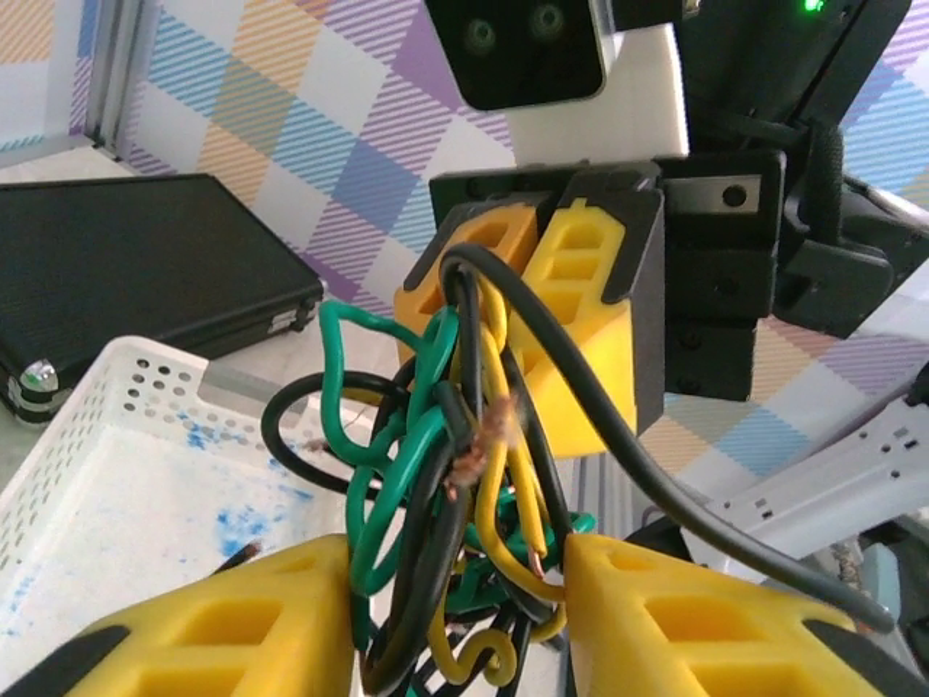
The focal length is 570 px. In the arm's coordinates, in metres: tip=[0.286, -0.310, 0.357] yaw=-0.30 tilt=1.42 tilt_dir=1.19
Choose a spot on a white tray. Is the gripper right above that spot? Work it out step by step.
White tray: pixel (153, 478)
Where the gripper would land: (461, 566)
Offset right in the picture ≈ -0.085 m
Offset up in the picture ≈ 0.237 m
Picture right, in the arm's axes = (cos(yaw), sin(yaw)) = (cos(-0.30), sin(-0.30)) = (0.955, -0.296)
Picture up, in the arm's axes = (-sin(yaw), cos(yaw)) = (0.296, 0.955)
Move = offset right × picture right + offset up × picture up = -0.085 × (0.955, -0.296) + 0.237 × (0.296, 0.955) = (-0.011, 0.251) m
New position = tip + move = (0.286, -0.310) + (-0.011, 0.251) = (0.275, -0.059) m
Distance to move = √((-0.011)² + 0.251²) = 0.251 m
Lined up (within 0.02 m)? 0.251 ≥ 0.02, so no
